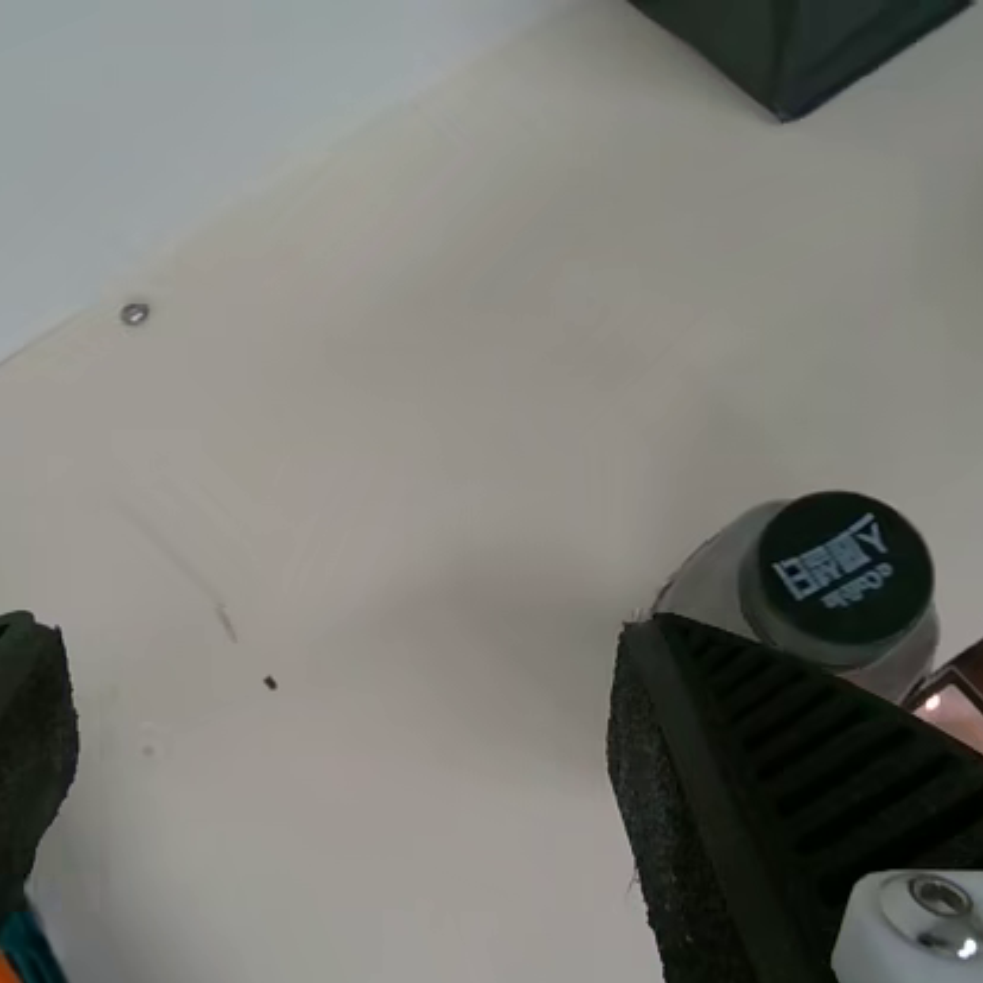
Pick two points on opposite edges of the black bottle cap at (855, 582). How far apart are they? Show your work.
True size ≈ 3.9 cm
Endpoints: (755, 549), (928, 607)
Apparent size = √((928 - 755)² + (607 - 549)²) = 182 px
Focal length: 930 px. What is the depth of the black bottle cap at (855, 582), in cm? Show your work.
Distance from the camera = focal length · true size / apparent size = 930 · 3.9 / 182 = 19.9 cm
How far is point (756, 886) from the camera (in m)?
0.075
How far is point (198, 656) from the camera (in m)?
0.398
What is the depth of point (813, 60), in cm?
43.7
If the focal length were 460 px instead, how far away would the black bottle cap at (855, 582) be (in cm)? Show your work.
Distance from the camera = focal length · true size / apparent size = 460 · 3.9 / 182 = 9.9 cm
